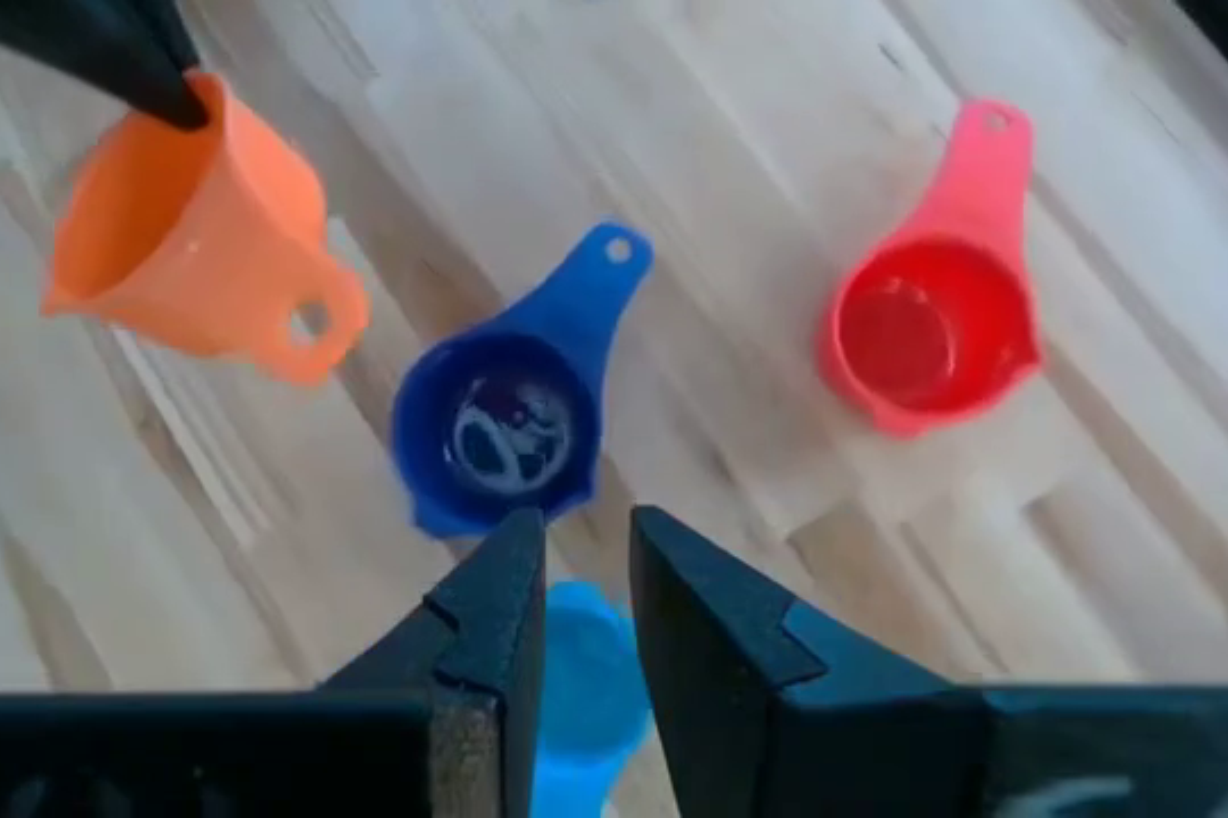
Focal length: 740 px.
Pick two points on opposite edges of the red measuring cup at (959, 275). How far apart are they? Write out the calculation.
Real size ≈ 6.5 cm
Edge pixels: (894, 231), (1035, 328)
Size in pixels = √((1035 - 894)² + (328 - 231)²) = 171 px
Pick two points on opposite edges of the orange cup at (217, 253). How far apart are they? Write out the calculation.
Real size ≈ 7.0 cm
Edge pixels: (190, 354), (256, 117)
Size in pixels = √((256 - 190)² + (354 - 117)²) = 246 px
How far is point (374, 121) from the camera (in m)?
0.37
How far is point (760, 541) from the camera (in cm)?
33.4
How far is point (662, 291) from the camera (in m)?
0.34
